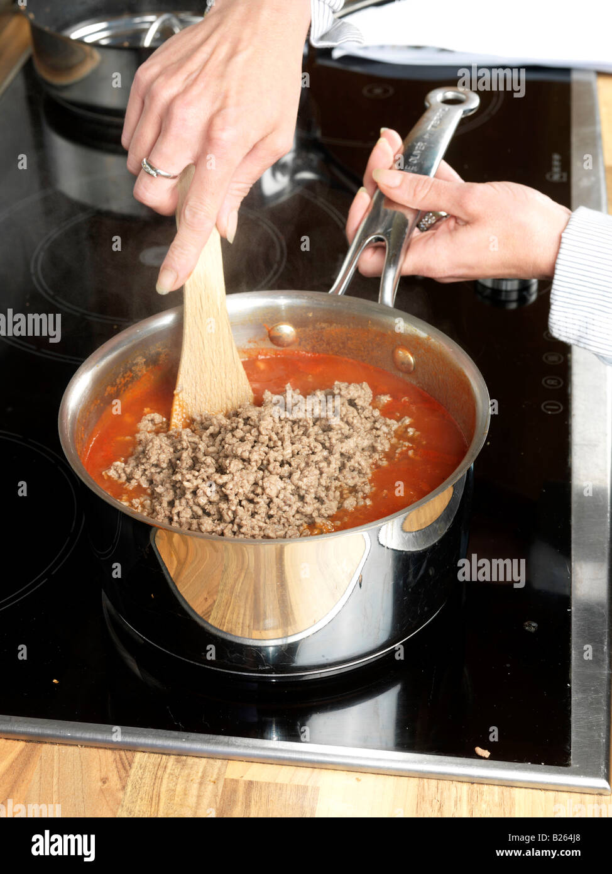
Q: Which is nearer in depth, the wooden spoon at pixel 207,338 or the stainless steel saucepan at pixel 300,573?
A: stainless steel saucepan
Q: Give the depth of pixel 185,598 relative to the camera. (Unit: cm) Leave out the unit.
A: 62.5
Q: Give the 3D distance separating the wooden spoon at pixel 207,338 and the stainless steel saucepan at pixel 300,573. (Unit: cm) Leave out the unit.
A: 16.4
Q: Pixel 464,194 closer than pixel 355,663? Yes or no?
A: no
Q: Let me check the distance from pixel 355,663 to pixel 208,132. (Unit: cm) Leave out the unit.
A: 27.5
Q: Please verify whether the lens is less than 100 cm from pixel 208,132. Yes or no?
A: yes
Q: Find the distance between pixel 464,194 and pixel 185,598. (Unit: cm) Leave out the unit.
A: 29.0
